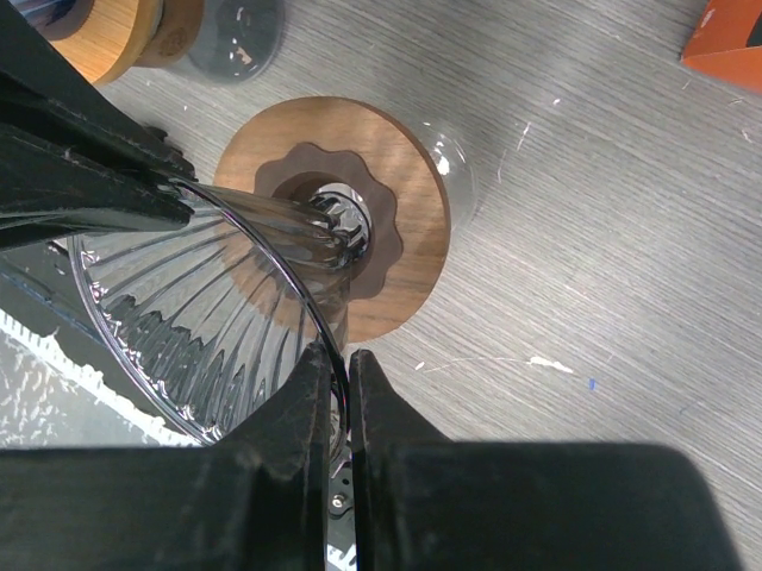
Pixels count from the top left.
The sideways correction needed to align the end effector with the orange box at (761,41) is 5 in to the right.
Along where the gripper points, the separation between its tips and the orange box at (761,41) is 4 in.
